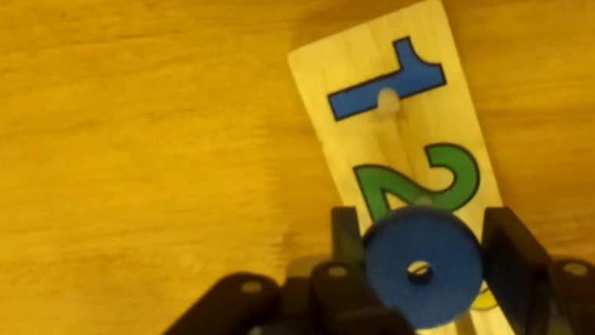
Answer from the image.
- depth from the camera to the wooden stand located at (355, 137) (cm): 20.4
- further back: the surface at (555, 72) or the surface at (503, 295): surface at (555, 72)
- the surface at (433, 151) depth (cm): 20.3
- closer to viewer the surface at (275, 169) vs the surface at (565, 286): surface at (565, 286)
